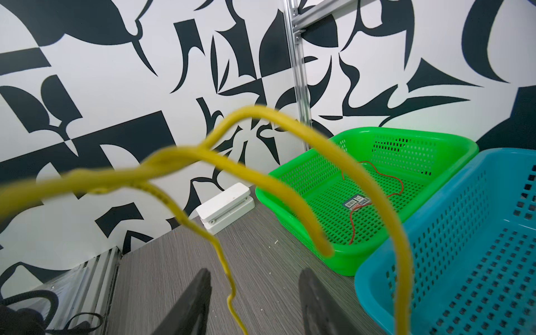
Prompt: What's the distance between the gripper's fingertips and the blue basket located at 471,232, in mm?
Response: 360 millimetres away.

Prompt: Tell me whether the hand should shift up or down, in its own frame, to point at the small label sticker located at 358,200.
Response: Go down.

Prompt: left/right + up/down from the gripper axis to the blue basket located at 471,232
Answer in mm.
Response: The gripper should go 310 millimetres right and 110 millimetres down.

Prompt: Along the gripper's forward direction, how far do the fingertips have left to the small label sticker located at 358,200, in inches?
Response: Looks like 11.1 inches.

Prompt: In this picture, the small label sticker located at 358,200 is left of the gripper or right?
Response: I'd say right.

